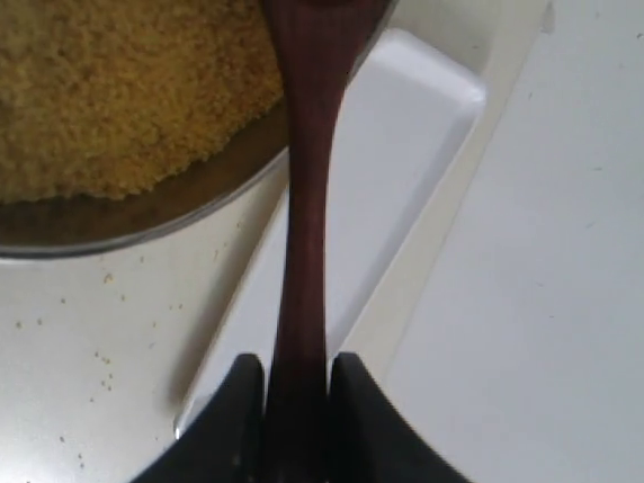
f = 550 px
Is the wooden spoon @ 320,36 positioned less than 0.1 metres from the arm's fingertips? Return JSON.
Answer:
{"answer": true}
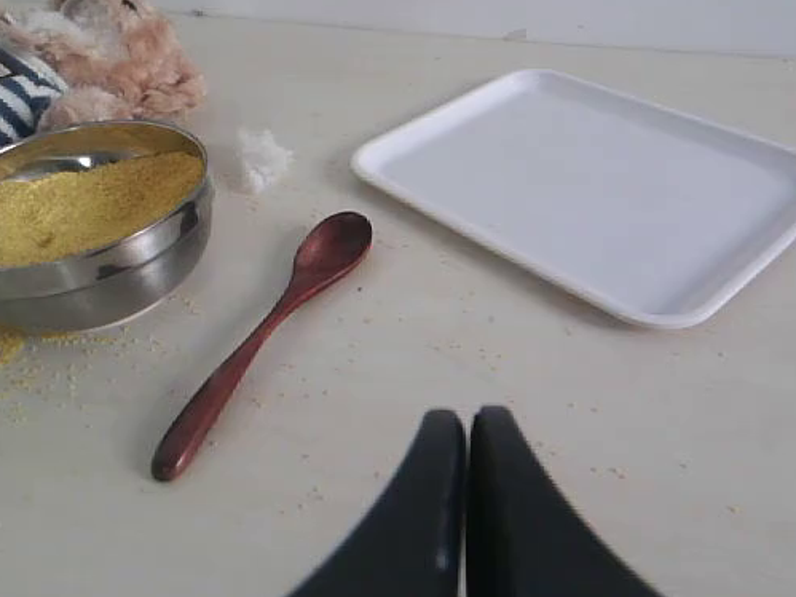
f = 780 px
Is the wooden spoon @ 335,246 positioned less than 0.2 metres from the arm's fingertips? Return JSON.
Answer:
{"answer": false}
